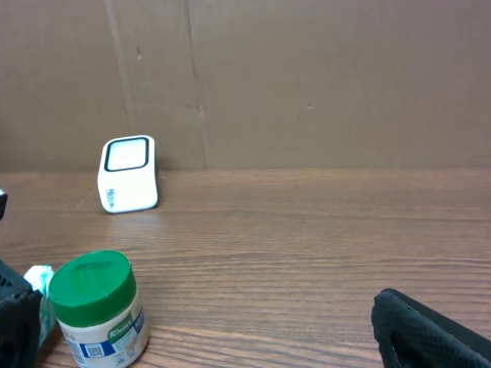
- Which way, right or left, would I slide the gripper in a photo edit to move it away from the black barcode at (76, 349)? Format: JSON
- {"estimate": "right"}
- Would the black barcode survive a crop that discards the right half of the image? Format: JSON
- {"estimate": "yes"}
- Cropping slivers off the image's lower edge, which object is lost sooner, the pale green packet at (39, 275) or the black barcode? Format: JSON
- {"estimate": "the black barcode"}
